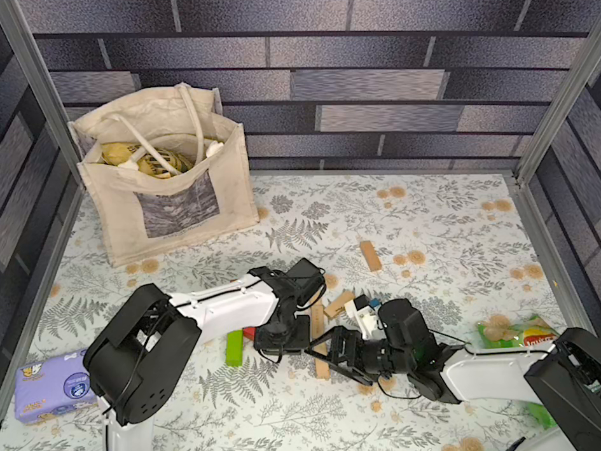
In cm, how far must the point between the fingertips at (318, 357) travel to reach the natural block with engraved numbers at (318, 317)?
10.7
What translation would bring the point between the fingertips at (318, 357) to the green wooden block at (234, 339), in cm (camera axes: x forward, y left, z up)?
4.4, 16.2, 2.1
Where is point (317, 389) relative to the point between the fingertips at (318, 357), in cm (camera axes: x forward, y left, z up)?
0.6, 0.2, -6.3
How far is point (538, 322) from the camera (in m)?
0.910
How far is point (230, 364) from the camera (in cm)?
90.7
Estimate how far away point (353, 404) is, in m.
0.859
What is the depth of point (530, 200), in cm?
125.4
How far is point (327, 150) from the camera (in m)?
1.229
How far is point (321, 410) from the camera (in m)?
0.852
